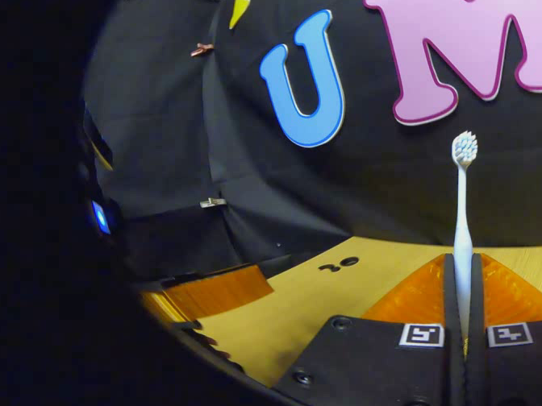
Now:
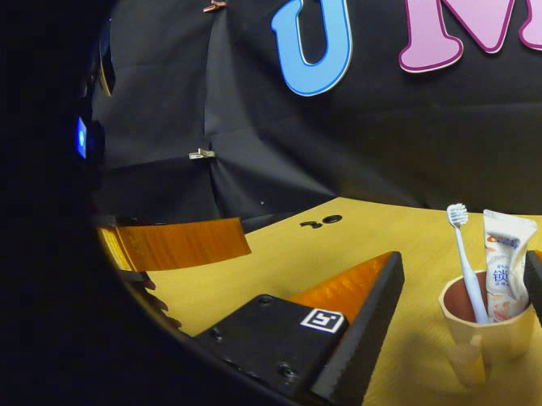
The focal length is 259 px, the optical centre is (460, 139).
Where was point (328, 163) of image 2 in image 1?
[337, 207]
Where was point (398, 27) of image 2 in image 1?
[388, 74]
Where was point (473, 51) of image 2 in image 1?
[469, 98]
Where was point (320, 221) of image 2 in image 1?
[338, 265]
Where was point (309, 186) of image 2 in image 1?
[322, 228]
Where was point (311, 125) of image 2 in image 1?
[316, 173]
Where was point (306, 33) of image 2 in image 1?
[295, 82]
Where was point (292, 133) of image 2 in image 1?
[298, 179]
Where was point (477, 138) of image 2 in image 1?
[483, 182]
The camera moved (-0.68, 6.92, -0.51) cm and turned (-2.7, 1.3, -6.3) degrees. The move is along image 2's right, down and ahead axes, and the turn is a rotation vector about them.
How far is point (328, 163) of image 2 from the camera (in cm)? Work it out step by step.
In image 1: (337, 207)
Lens distortion: too large to triangulate
Depth ≈ 65.2 cm
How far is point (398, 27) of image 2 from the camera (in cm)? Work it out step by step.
In image 1: (388, 74)
Lens distortion: too large to triangulate
Depth ≈ 41.5 cm
